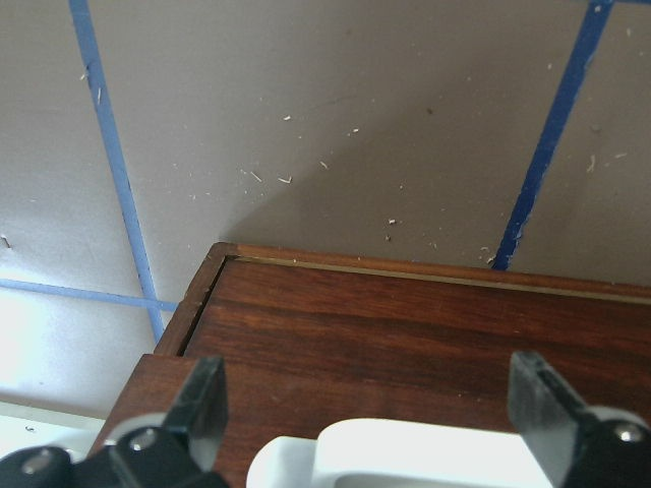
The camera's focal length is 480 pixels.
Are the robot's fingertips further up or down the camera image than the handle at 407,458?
up
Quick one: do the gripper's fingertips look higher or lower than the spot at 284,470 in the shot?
higher
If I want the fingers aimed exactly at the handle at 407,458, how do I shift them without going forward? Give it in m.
0.016 right; 0.046 down
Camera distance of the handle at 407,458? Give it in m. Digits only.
0.180
